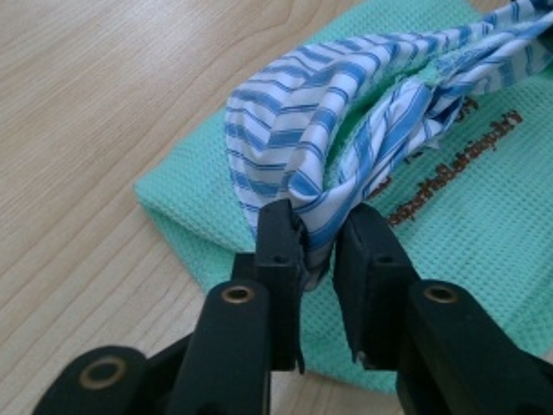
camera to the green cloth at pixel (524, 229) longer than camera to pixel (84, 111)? No.
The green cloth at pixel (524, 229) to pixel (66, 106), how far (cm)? Around 20.5 centimeters.
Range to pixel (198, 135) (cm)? About 16.2 centimeters from the camera.
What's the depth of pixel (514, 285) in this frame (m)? That's 0.140 meters.
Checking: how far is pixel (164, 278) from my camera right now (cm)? 14.8 centimeters or so.
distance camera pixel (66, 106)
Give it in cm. Estimated at 18.6 centimeters.
